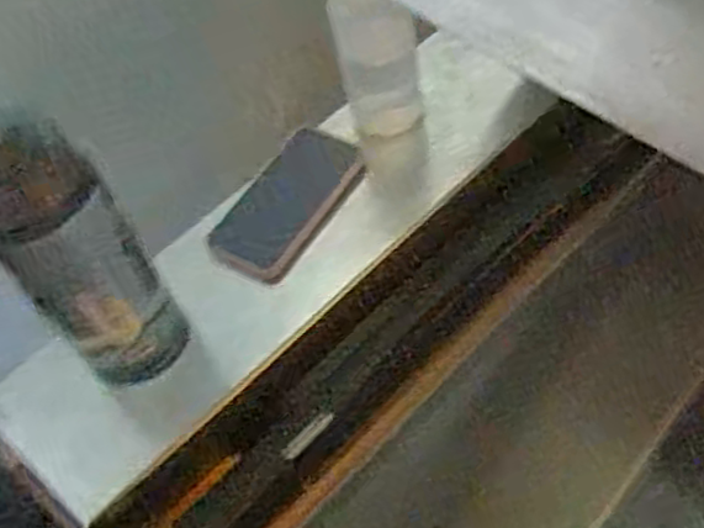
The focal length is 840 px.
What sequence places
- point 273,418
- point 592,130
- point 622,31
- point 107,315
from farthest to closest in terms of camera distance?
point 592,130 > point 273,418 > point 107,315 > point 622,31

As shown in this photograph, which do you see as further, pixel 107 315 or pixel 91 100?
pixel 91 100

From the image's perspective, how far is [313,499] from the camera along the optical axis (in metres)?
0.691

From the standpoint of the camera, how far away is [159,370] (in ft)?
2.356

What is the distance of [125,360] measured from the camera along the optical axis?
71.6 cm

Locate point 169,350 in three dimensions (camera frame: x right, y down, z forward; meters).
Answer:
(-0.148, 0.075, 0.724)

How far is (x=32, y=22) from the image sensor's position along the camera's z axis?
0.786 m

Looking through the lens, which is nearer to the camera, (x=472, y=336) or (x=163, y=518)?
(x=163, y=518)

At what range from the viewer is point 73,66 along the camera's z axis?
2.669 ft

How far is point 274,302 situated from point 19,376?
0.215 meters

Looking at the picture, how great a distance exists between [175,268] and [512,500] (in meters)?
0.356

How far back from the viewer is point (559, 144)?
79.3 cm

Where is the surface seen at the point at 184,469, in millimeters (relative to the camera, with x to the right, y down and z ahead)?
(-133, 168, 693)

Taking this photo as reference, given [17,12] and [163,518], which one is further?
[17,12]

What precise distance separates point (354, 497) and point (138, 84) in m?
0.429

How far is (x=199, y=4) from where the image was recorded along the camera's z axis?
2.504 feet

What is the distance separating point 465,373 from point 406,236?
136mm

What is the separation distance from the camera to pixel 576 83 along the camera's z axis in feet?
0.524

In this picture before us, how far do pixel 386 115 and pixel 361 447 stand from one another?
0.331 meters

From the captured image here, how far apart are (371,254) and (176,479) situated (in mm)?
251

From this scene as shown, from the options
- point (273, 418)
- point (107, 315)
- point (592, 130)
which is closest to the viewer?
point (107, 315)

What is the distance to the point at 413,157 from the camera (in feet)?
2.677

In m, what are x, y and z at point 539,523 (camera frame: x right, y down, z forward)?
(0.152, 0.211, 0.655)
